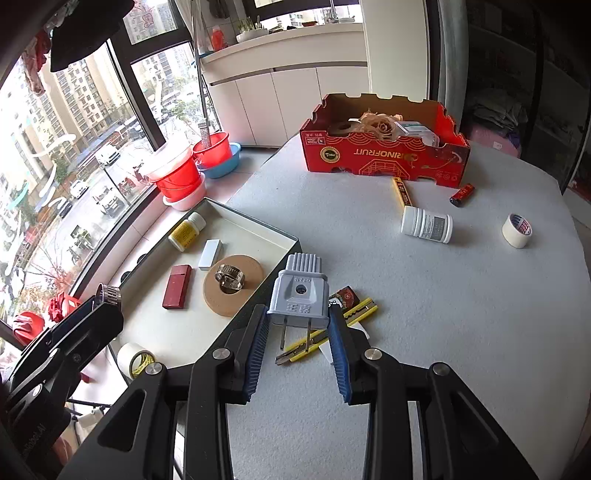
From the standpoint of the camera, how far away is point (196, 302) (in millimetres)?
281

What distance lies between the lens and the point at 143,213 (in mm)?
1285

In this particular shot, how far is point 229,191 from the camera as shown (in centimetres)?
137.6

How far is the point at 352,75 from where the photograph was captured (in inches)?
33.18

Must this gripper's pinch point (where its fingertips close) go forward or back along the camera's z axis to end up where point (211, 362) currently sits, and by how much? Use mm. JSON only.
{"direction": "back", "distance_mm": 58}

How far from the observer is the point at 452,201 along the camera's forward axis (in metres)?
0.30

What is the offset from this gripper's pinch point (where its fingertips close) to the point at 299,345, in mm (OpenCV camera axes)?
(1, 62, 99)

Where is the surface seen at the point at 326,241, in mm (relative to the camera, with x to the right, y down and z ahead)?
(39, -15, 311)

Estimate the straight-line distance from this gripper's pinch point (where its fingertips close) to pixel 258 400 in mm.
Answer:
147

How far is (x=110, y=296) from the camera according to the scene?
0.311 ft

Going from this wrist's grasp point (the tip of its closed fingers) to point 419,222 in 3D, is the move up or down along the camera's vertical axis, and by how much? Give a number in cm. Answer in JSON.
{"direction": "up", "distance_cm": 7.5}

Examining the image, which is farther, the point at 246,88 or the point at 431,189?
the point at 246,88

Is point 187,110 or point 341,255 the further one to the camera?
point 187,110

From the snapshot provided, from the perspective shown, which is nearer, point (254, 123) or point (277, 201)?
point (277, 201)

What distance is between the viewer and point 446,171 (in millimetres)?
311

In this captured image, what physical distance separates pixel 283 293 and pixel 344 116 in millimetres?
554

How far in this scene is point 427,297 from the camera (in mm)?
234

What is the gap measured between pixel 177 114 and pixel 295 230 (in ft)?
5.32

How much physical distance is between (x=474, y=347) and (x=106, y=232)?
1.78 meters

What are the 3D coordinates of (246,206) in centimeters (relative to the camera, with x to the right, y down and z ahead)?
(-8.9, -8.1, 38.7)

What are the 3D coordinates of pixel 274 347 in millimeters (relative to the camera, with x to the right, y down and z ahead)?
(-25, 105, 237)

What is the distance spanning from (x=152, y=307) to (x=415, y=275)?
37.2cm

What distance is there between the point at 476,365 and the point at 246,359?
25.1cm

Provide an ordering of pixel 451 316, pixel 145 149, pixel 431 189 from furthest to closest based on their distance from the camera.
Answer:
pixel 145 149 → pixel 431 189 → pixel 451 316

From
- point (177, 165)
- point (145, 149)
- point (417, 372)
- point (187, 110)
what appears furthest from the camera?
point (187, 110)

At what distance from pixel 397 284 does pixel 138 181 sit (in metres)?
1.68

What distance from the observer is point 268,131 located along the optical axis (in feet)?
4.59
